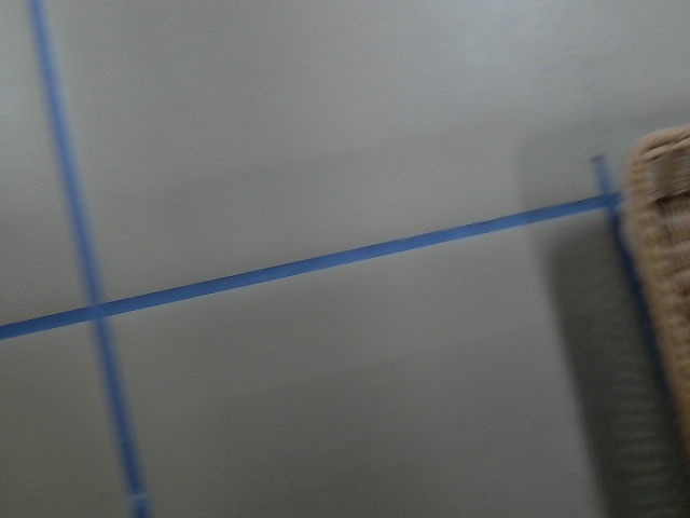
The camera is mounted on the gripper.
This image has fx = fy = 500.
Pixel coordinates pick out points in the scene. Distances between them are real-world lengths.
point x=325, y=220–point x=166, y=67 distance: 17 centimetres.
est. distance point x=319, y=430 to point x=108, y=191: 23 centimetres.
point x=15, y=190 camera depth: 37 centimetres.
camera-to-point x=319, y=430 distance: 36 centimetres.
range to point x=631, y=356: 37 centimetres.
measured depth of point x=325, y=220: 38 centimetres.
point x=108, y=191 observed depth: 37 centimetres.
